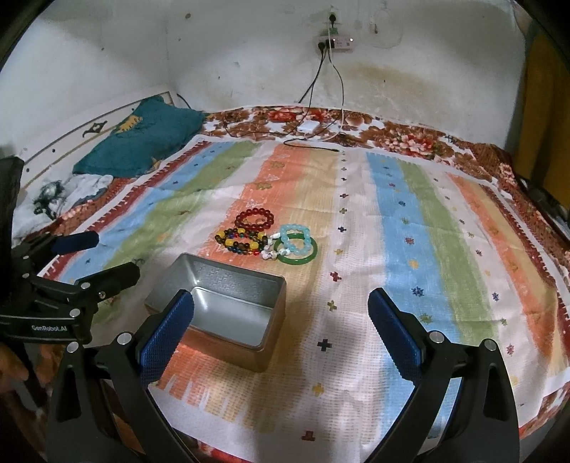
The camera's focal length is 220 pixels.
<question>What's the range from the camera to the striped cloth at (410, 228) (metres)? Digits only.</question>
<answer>0.399</answer>
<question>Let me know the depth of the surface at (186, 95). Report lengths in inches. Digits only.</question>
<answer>42.1</answer>
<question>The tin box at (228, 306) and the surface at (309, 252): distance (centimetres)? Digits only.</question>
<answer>15.9</answer>
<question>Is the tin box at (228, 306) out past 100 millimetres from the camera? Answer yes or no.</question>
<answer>Yes</answer>
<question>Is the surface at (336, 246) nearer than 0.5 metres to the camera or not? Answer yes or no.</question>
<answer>Yes</answer>
